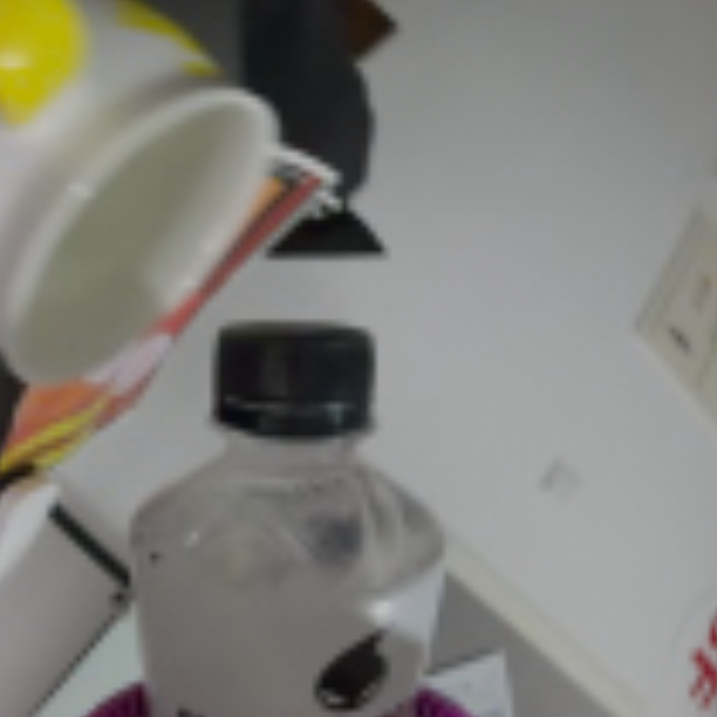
the surface at x=597, y=290 depth (m) ... 1.43
closer one (the surface at x=78, y=290, the surface at x=426, y=64) ... surface at x=78, y=290
the surface at x=37, y=221 z distance from camera (m) ... 0.09
far object the surface at x=413, y=167 vs the surface at x=17, y=474 ... surface at x=413, y=167
point-to-point distance the surface at x=597, y=290–the surface at x=78, y=290 (m) ... 1.47
measured depth of the surface at x=604, y=570 (m) ... 1.28
